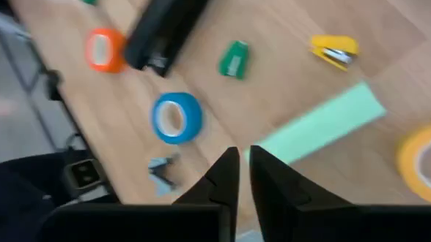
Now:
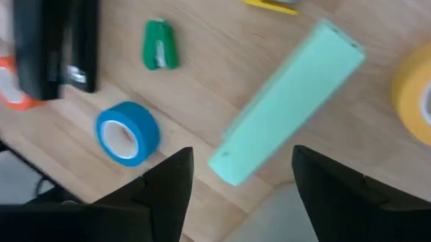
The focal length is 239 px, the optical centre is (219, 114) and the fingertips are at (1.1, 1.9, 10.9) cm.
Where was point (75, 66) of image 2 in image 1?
[160, 54]
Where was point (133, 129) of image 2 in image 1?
[187, 115]
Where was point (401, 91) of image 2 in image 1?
[404, 146]
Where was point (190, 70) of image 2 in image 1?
[249, 85]
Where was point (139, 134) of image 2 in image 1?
[190, 120]
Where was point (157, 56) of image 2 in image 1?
[229, 67]
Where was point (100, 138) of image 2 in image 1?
[154, 113]
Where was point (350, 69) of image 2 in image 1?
[369, 117]
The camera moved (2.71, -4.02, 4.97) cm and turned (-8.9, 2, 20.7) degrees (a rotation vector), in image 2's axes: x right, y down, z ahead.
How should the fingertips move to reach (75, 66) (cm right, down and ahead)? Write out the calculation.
Same point in image 1: (160, 54)
Lens distortion: small
Without the rotation = (160, 54) rotated by (8.9, -2, -20.7) degrees = (123, 41)
Disparity in x = 123 − 75 = 48 px
Pixels from centre = 123 − 219 = -96 px
Depth = (focal length × move right − pixels from centre × move ahead) ÷ disparity = (239 × 2.71 − (-96) × 4.97) ÷ 48 = (647.69 − (-477.12)) ÷ 48 = 1124.81 ÷ 48 = 23.4 cm
Right of the camera ≈ -14.4 cm
Down from the camera ≈ -4.7 cm
Offset = (right, down, depth) − fingertips = (-14.4, -4.7, 23.4) − (1.1, 1.9, 10.9) = (-15.5, -6.6, 12.5) cm
Between the fingers? no
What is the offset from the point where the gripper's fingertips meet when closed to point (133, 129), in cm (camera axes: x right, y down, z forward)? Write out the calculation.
Same point in image 1: (187, 115)
Lens distortion: small
Without the rotation = (187, 115) rotated by (8.9, -2, -20.7) degrees = (174, 91)
Disparity in x = 174 − 133 = 41 px
Pixels from centre = 174 − 219 = -45 px
Depth = (focal length × move right − pixels from centre × move ahead) ÷ disparity = (239 × 2.71 − (-45) × 4.97) ÷ 41 = (647.69 − (-223.65)) ÷ 41 = 871.34 ÷ 41 = 21.3 cm
Right of the camera = (x − centre x) × depth ÷ focal length = (133 − 219) × 21.3 ÷ 239 = -7.7 cm
Down from the camera = (y − centre y) × depth ÷ focal length = (129 − 114) × 21.3 ÷ 239 = 1.3 cm
Offset = (right, down, depth) − fingertips = (-7.7, 1.3, 21.3) − (1.1, 1.9, 10.9) = (-8.8, -0.6, 10.4) cm
Between the fingers? no
